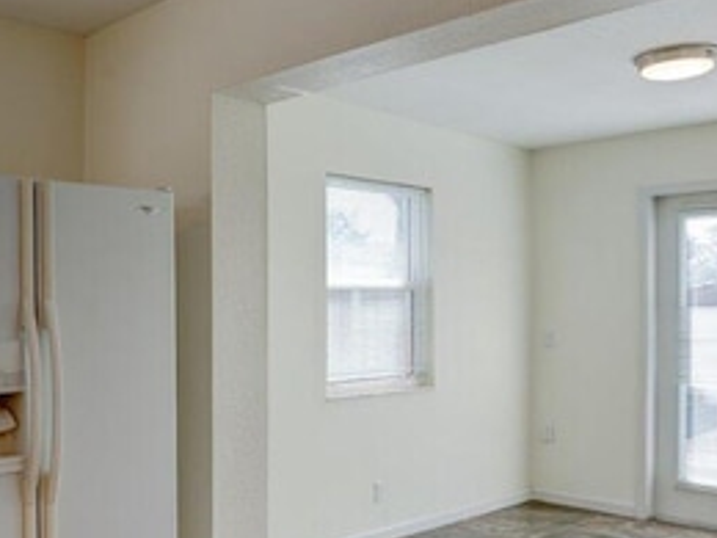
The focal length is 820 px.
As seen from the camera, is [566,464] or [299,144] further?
[566,464]

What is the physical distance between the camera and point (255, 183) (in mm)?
3089

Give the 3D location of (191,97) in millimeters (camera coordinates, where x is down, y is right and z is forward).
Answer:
(-624, -614, 2988)

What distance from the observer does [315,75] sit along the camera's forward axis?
9.14ft

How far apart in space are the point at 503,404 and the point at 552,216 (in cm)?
137

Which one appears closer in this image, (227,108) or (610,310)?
(227,108)

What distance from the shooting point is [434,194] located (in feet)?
17.8

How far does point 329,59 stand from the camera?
2634 millimetres

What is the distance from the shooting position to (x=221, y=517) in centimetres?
288

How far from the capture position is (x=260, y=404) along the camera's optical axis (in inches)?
121

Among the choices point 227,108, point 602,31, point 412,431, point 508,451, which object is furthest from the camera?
point 508,451

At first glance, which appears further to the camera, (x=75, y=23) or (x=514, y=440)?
(x=514, y=440)

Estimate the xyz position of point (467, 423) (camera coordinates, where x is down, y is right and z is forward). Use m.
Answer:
(1.02, 0.66, 5.66)

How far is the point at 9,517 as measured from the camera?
221 centimetres

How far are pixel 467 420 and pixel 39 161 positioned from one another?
3.46m

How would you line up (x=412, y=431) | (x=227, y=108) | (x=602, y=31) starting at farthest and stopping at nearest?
(x=412, y=431) > (x=602, y=31) > (x=227, y=108)

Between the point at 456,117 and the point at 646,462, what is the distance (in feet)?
8.36

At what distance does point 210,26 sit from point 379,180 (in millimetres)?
2158

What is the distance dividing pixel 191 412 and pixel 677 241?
402cm

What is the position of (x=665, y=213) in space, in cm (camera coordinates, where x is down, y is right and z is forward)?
(-33, 188, 601)

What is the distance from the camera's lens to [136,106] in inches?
126

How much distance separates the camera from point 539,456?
6.30 metres

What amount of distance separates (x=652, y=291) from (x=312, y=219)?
8.35ft
